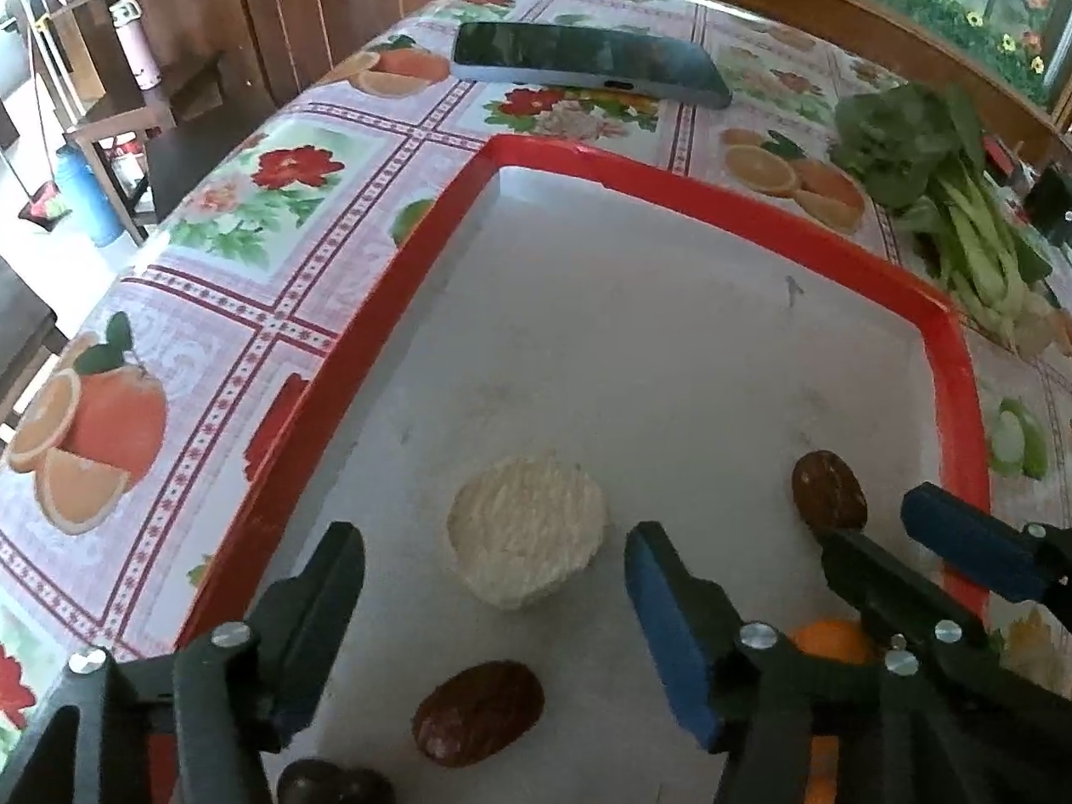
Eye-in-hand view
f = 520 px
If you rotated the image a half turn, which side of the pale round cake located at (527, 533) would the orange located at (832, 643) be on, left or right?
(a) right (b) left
b
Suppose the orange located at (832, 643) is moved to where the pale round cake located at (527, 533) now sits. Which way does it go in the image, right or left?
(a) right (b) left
b
